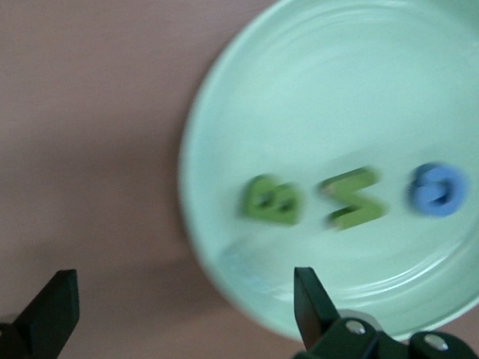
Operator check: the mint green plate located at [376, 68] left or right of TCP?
right
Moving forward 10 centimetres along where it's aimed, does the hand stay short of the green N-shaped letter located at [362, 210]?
nope
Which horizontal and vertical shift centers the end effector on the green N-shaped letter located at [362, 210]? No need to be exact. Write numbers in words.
right ten centimetres, up two centimetres
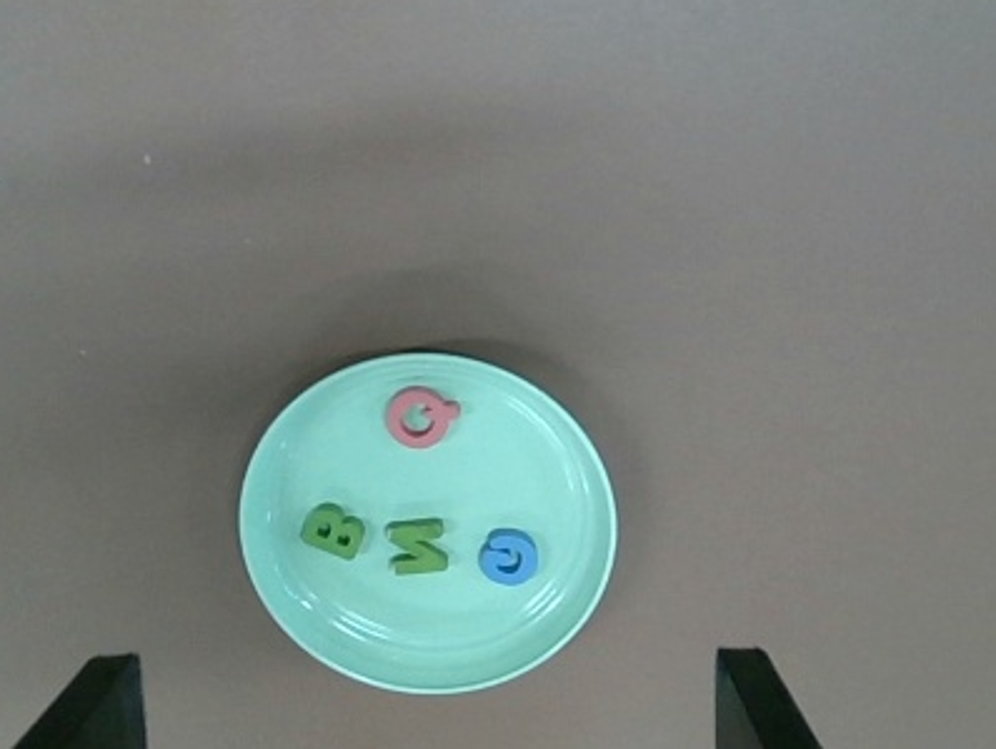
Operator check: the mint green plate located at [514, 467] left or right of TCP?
right
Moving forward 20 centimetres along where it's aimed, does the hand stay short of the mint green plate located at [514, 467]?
yep
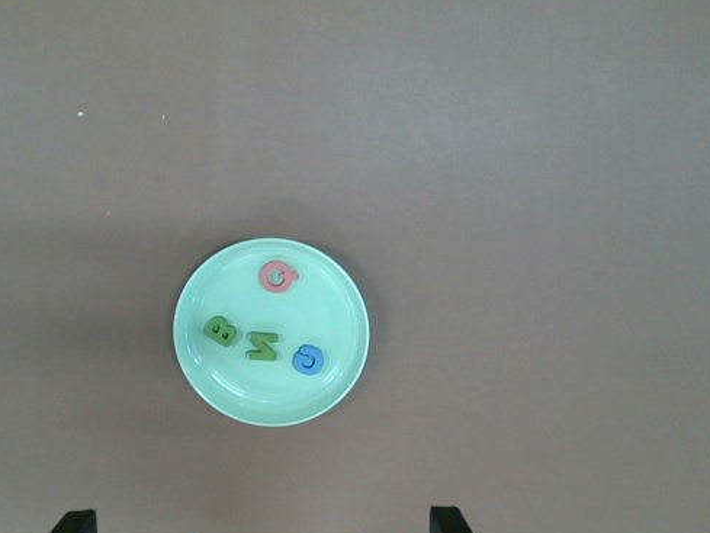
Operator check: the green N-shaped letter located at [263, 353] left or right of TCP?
left
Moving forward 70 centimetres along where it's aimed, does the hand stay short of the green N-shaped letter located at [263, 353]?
nope
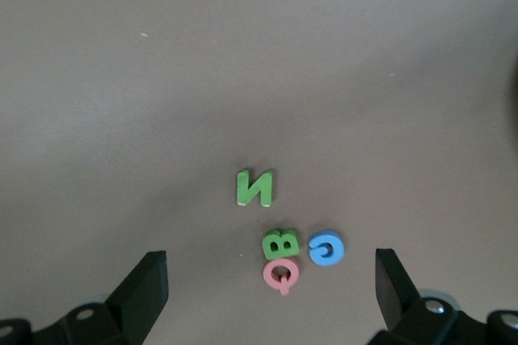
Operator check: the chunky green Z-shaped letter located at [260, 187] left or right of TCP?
left
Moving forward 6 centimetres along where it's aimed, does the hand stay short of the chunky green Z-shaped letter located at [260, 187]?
yep
